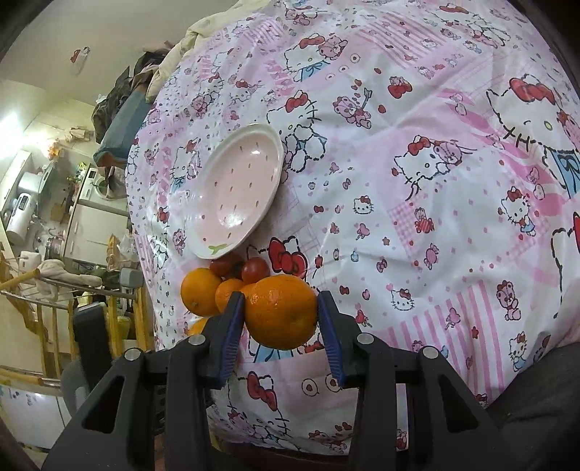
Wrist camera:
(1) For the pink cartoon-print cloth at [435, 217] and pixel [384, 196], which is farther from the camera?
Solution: The more distant is pixel [384, 196].
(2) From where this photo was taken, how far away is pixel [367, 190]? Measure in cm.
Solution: 17.6 centimetres, roughly.
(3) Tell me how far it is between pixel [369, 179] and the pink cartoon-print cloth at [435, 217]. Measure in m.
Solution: ~0.067 metres
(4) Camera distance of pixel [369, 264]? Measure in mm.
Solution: I'd estimate 158 millimetres.
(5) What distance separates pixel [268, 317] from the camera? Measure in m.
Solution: Around 0.109 metres.
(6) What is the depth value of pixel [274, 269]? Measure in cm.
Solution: Close to 23.4 centimetres.
